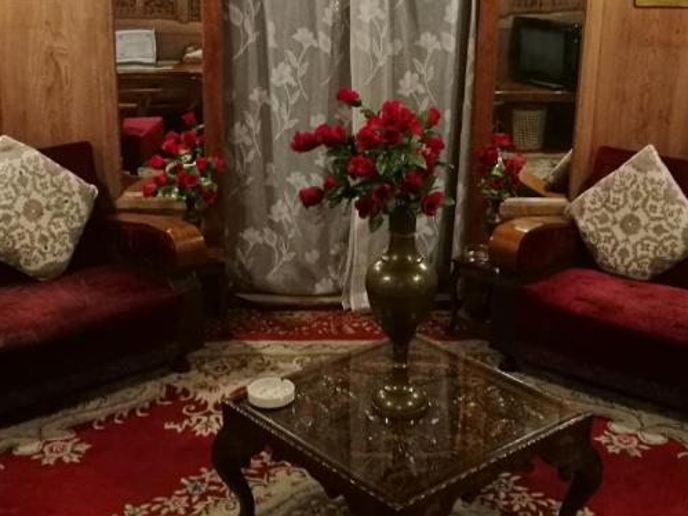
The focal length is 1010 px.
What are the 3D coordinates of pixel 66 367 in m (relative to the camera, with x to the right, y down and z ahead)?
(-1.01, 0.39, 3.78)

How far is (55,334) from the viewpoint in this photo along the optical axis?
12.2ft

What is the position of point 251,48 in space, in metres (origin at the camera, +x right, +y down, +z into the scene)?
(-0.41, -0.93, 4.46)

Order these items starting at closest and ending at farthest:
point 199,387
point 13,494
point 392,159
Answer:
point 392,159, point 13,494, point 199,387

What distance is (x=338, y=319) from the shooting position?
4638mm

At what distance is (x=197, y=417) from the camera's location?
3818mm

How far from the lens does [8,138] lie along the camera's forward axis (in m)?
4.18

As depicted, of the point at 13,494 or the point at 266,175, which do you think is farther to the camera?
the point at 266,175

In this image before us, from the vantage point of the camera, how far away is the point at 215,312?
453cm

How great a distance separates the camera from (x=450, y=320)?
457 cm

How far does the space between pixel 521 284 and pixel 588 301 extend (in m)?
0.27

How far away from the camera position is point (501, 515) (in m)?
3.24

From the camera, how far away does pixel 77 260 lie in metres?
4.26

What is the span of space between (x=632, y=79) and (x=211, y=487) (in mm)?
2523

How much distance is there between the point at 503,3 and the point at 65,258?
2.30 metres

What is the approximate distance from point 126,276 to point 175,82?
1.35 m

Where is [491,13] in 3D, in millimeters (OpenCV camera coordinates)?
(637, -1056, 4287)

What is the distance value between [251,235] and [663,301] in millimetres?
1892

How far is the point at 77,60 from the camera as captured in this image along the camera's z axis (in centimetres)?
436

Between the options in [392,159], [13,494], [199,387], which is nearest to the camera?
[392,159]

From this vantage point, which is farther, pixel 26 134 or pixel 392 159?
pixel 26 134

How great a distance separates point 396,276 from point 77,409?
1.59m

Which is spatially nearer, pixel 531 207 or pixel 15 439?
pixel 15 439
